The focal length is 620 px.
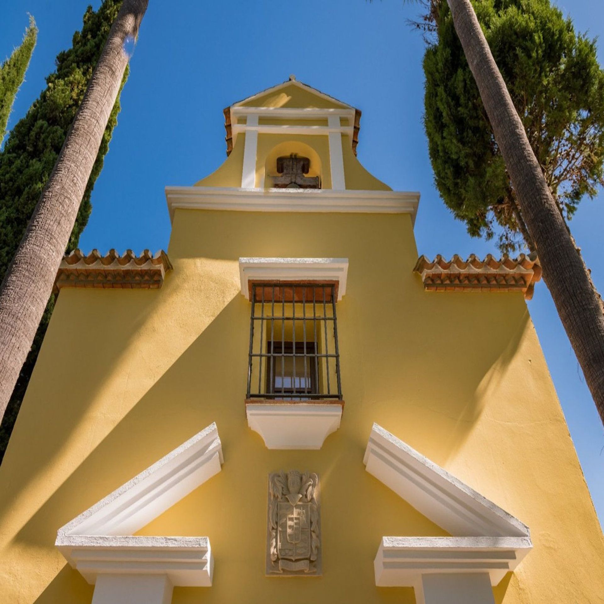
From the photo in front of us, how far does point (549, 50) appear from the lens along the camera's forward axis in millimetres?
9523

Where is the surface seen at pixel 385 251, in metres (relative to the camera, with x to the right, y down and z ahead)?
(1.03, -0.62, 7.71)

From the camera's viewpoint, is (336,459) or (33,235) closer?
(33,235)

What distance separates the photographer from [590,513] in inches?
223

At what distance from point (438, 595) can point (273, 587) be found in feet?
4.39

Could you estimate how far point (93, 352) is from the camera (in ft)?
21.8

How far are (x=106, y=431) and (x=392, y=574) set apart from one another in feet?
9.80

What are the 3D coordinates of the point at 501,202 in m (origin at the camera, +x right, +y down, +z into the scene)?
(3.16, -1.57, 9.90)

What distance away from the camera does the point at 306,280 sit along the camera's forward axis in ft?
22.8

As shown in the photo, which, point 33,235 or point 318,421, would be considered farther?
point 318,421

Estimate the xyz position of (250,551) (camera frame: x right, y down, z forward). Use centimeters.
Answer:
(-44, 214, 536)

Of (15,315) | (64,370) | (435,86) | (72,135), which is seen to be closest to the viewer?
(15,315)

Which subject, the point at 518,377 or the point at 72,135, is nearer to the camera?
the point at 72,135

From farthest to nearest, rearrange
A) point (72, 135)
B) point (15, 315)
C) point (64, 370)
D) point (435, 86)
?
point (435, 86)
point (64, 370)
point (72, 135)
point (15, 315)

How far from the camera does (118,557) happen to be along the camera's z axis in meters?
4.92

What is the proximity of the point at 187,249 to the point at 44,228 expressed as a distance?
2.96 metres

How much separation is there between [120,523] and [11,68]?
995cm

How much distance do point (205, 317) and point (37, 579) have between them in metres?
3.01

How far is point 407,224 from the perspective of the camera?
802 cm

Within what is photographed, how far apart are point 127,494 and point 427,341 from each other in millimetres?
3457

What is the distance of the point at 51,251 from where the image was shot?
186 inches

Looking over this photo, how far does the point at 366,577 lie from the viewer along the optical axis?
523 centimetres

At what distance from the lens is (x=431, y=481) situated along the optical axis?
5418 millimetres
